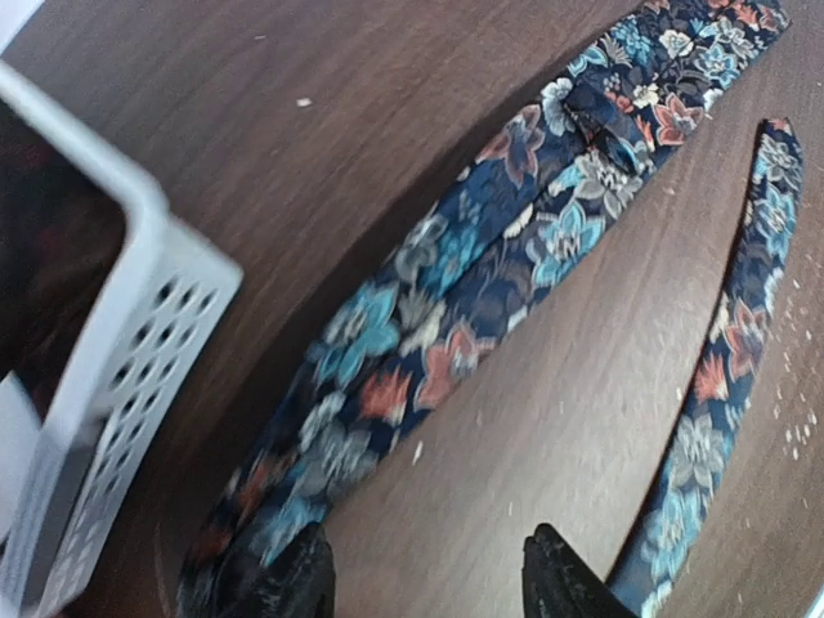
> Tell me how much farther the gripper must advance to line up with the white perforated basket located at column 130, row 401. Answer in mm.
38 millimeters
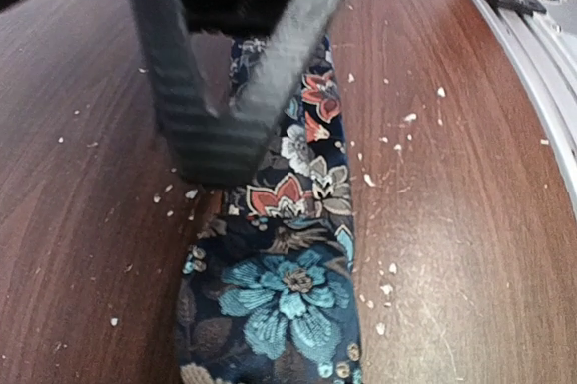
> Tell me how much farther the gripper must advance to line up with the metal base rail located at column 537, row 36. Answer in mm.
177 millimeters
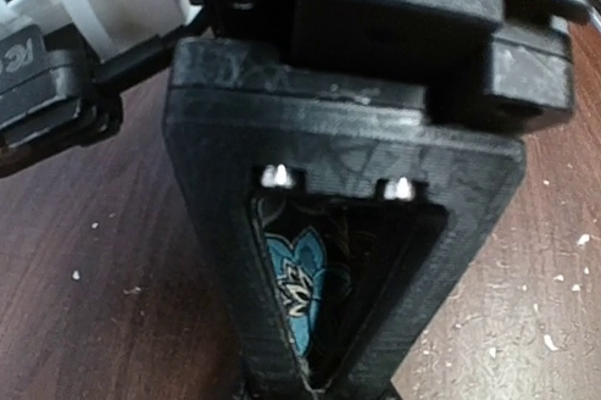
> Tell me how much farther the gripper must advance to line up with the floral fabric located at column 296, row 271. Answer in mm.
27 millimeters
